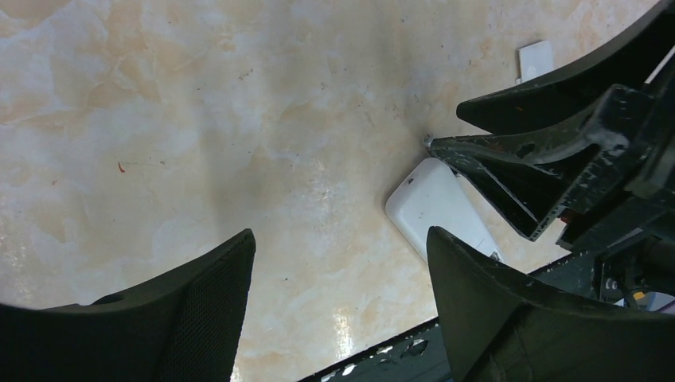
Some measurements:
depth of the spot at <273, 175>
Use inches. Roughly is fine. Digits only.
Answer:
8
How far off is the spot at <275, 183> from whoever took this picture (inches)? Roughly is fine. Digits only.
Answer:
8
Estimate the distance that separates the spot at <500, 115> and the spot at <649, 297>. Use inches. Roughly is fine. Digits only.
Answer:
16
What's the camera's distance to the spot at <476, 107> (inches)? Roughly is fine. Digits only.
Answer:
8
